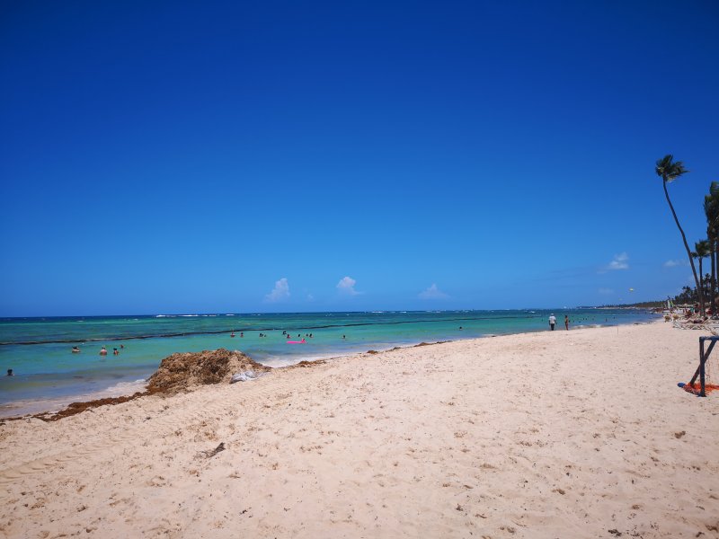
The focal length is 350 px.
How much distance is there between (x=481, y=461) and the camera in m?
5.67

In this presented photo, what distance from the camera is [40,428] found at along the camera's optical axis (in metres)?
9.13

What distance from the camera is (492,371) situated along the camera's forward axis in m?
11.7

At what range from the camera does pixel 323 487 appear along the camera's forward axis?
519 centimetres

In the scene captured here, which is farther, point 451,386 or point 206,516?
point 451,386

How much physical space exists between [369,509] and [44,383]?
1808cm

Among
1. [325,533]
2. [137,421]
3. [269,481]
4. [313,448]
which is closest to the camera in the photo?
[325,533]

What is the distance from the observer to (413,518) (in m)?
4.43

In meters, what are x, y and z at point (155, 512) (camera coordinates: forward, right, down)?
(4.88, -2.82, 3.37)

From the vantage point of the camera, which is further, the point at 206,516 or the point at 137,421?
the point at 137,421

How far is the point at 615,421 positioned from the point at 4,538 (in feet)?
32.9

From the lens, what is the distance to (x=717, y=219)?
35125 mm

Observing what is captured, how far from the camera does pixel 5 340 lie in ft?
131

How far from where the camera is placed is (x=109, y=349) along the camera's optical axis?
2928 cm

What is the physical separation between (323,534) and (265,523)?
32.1 inches

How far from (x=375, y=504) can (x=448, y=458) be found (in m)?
1.65

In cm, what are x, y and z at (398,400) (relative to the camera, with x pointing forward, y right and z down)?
(902, 100, 335)

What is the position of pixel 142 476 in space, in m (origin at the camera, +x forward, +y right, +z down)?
(5.95, -3.67, 3.50)

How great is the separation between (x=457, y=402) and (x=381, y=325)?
60279mm

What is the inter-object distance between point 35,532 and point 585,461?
7955mm

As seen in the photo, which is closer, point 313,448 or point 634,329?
point 313,448

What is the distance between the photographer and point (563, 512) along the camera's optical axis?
443cm

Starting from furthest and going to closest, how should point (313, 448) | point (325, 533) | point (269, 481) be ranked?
point (313, 448) > point (269, 481) > point (325, 533)
